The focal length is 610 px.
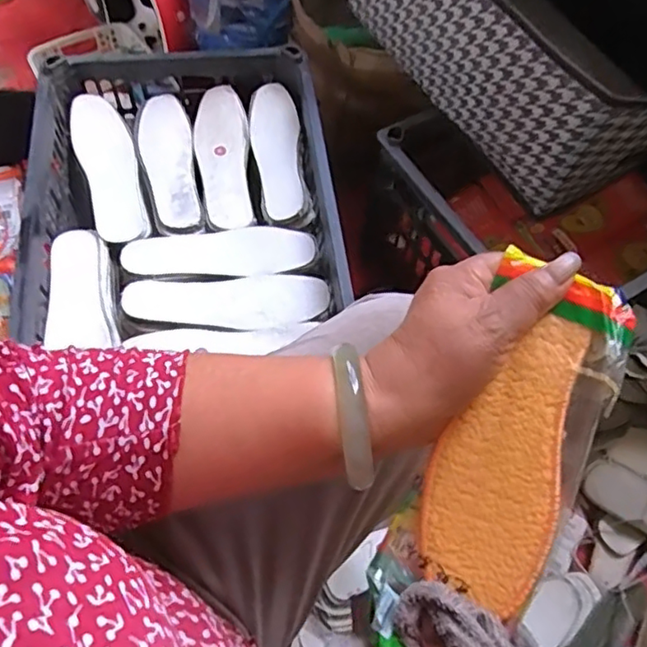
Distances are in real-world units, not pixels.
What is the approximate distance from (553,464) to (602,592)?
587mm

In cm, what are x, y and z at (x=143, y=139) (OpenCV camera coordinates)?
(-23.9, -24.5, 81.6)

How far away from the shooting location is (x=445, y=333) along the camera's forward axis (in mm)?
291

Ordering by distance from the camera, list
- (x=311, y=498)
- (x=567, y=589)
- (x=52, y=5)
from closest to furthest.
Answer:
(x=311, y=498) → (x=567, y=589) → (x=52, y=5)

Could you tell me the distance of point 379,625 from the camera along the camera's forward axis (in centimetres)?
29.7

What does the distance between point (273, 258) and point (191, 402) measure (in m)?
0.44

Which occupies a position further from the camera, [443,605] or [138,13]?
[138,13]

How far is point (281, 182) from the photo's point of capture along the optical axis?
2.572 ft

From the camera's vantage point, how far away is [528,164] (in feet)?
2.27

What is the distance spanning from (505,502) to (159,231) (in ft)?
1.89

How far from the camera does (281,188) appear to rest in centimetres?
78.0

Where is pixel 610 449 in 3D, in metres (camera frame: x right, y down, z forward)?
(0.380, 0.167, 0.812)

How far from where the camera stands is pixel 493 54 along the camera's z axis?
652 mm

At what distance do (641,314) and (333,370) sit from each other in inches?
25.62

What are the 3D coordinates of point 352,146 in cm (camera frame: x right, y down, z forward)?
(4.5, -26.9, 93.4)

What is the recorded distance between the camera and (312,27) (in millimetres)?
901

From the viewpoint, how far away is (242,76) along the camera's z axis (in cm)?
85.0

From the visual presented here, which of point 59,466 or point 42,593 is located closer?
point 42,593

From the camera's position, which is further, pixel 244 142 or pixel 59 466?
pixel 244 142

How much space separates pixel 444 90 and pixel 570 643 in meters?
0.69

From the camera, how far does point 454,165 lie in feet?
3.11

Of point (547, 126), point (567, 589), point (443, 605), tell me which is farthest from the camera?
point (567, 589)

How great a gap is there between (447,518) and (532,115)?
0.49 m
